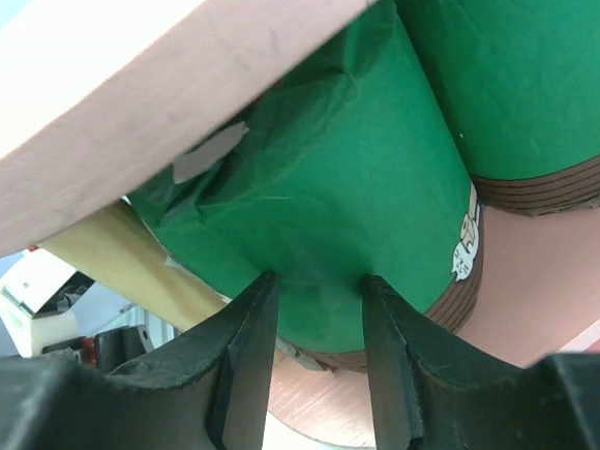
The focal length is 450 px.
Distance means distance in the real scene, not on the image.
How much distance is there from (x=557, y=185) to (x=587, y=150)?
1.8cm

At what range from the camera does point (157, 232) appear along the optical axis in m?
0.134

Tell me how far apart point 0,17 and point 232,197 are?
411 mm

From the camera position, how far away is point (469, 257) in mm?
170

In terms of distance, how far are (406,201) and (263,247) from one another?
1.81 inches

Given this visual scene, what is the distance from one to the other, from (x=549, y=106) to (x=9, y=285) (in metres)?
0.270

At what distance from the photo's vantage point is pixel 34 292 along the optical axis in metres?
0.248

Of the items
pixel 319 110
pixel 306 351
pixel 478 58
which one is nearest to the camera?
pixel 319 110

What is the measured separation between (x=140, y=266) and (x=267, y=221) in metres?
0.064

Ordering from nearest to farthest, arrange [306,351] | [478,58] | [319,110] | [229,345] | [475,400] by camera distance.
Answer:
[475,400] → [229,345] → [319,110] → [478,58] → [306,351]

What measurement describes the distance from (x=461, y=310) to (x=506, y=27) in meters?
0.104

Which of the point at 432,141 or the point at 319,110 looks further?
the point at 432,141

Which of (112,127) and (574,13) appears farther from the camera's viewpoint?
(574,13)

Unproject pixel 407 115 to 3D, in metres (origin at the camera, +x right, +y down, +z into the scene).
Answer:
(0.031, -0.032, 0.128)

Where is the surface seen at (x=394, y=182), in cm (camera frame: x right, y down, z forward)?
(2.8, -1.3, 13.2)

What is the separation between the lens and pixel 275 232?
128 millimetres

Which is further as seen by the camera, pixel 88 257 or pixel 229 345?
pixel 88 257

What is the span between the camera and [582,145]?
0.152 meters

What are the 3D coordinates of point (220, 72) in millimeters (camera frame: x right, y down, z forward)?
(-11, -21, 63)

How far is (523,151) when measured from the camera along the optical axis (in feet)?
0.516

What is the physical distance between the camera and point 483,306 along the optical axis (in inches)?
7.12

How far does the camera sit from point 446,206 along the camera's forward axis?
15.2cm

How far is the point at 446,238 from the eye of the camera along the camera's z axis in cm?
15.6
